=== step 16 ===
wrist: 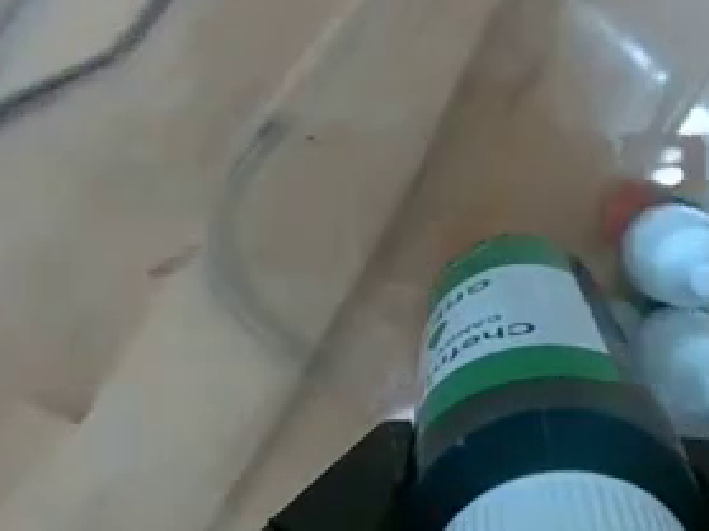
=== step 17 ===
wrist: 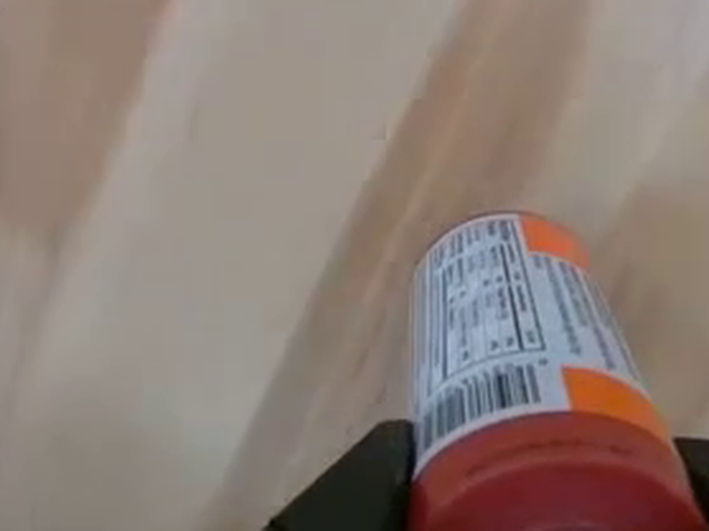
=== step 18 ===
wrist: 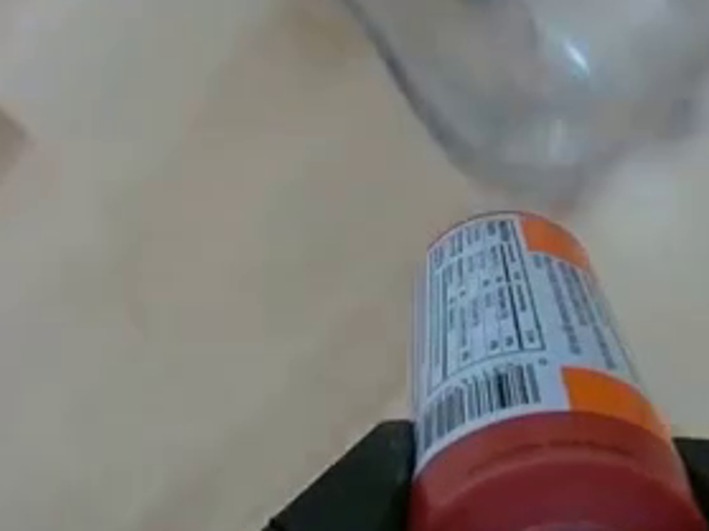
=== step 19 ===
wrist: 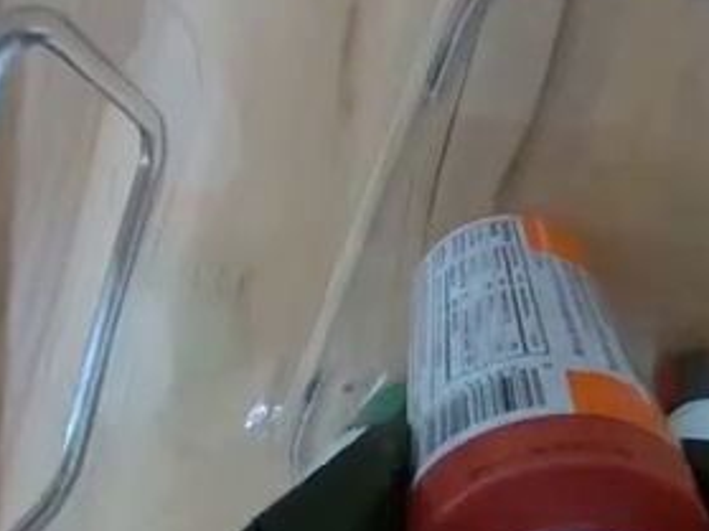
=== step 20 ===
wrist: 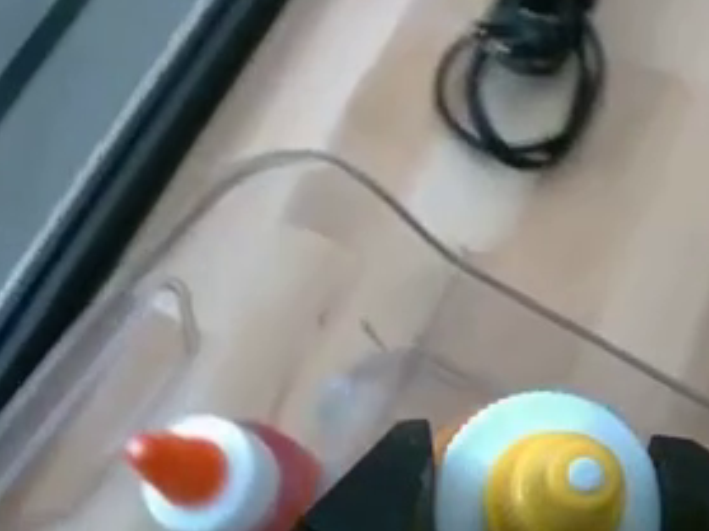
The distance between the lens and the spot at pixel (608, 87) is 31.5 cm.
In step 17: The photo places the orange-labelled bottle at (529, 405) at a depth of 8.2 cm.
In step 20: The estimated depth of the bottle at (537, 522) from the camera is 8.1 cm.
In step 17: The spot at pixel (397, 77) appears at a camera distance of 15.3 cm.
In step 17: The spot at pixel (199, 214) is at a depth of 16.3 cm.
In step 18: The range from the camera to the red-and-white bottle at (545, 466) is 7.4 cm.
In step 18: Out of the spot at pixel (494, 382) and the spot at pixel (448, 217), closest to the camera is the spot at pixel (494, 382).
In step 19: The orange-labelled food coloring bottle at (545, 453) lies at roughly 7.7 cm from the camera.
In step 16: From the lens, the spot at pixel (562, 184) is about 17.3 cm away.
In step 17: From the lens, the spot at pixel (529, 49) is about 15.1 cm away.
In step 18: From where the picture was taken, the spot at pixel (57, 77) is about 27.8 cm away.
